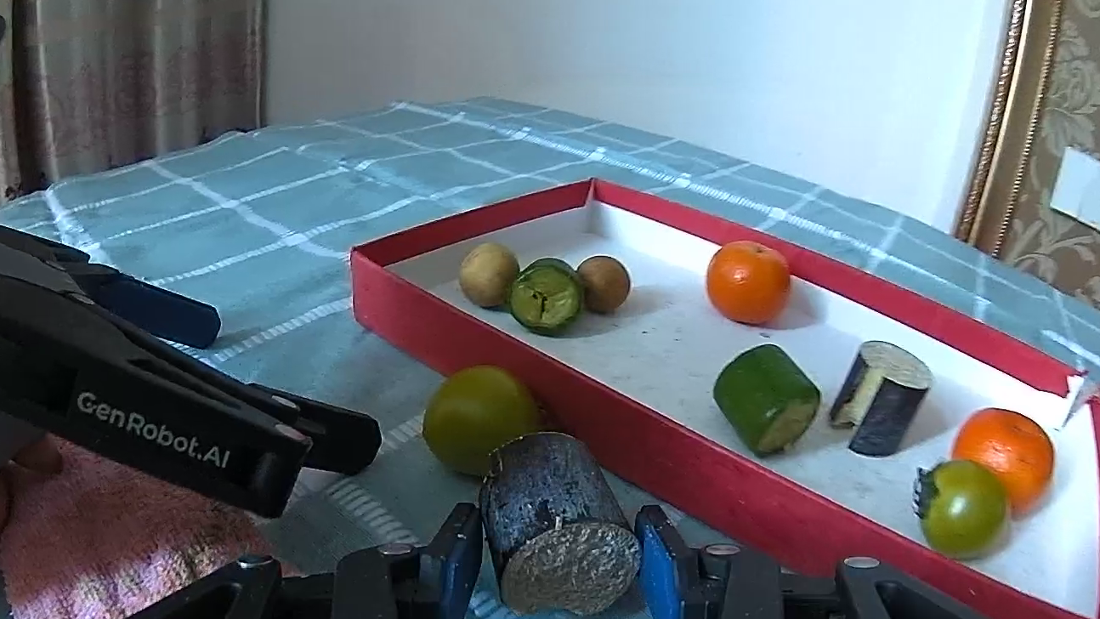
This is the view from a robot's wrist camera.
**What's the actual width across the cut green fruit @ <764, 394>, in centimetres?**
3.6 centimetres

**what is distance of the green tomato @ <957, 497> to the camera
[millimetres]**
173 millimetres

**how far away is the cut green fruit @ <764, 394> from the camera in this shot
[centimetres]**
21.0 centimetres

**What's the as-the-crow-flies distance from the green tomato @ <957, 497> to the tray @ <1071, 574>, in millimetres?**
72 millimetres

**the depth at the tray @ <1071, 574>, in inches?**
6.7 inches

